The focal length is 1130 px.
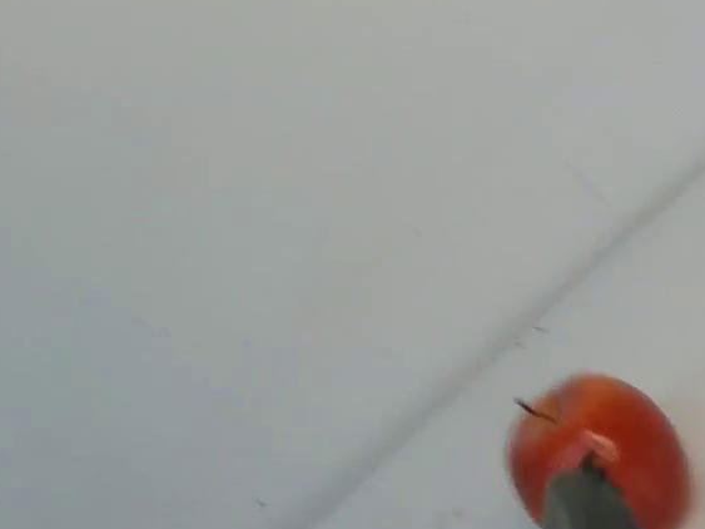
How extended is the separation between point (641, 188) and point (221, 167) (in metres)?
0.287

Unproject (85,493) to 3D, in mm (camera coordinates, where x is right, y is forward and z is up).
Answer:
(-204, 856, -175)

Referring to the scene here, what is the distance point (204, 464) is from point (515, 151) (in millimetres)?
326

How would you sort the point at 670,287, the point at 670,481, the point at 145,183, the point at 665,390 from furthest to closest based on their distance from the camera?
the point at 145,183
the point at 670,287
the point at 665,390
the point at 670,481

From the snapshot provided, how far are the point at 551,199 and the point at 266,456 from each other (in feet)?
0.928

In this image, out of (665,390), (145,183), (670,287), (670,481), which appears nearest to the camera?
(670,481)

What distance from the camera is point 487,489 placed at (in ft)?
2.326

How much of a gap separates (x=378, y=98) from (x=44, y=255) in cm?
25.7

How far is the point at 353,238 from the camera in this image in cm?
79.9

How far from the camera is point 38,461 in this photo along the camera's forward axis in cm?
84.3

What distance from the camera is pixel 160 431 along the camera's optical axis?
842mm

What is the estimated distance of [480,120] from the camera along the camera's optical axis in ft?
2.545

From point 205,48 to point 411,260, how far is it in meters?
0.206

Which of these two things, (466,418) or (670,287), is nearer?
(670,287)

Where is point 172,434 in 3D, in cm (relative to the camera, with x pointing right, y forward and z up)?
(-13.5, 84.4, -12.8)

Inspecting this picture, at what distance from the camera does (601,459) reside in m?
0.518

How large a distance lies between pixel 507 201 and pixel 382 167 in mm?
90

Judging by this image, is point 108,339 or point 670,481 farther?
point 108,339

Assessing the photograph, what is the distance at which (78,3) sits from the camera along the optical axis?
728 millimetres

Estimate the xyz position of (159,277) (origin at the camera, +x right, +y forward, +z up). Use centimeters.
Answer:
(-13.7, 79.9, -0.9)

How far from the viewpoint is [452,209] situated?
0.795 meters

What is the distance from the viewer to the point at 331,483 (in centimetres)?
86.2

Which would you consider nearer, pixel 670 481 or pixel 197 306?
pixel 670 481
